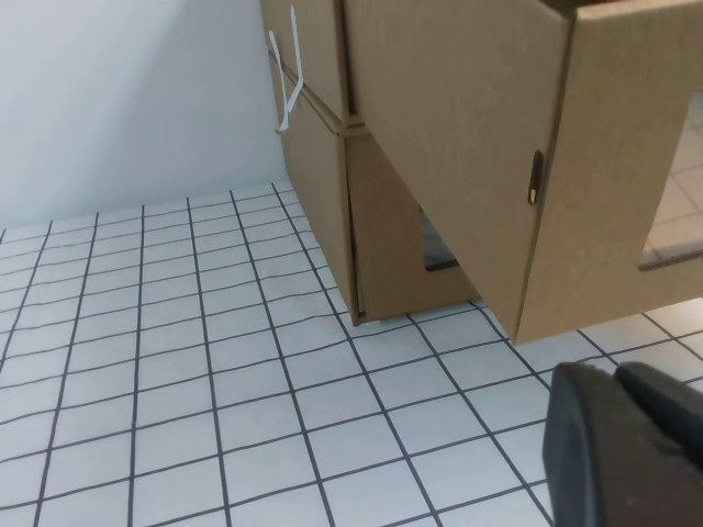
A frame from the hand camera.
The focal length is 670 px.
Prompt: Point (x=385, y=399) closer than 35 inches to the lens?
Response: Yes.

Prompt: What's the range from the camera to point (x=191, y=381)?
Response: 16.6 inches.

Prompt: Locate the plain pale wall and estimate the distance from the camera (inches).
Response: (x=133, y=99), 24.9 inches

